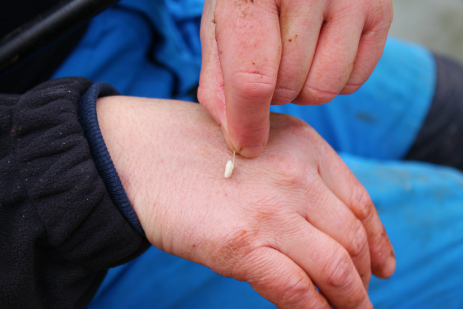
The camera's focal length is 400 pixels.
range to the ribbed cuff:
0.18 m.
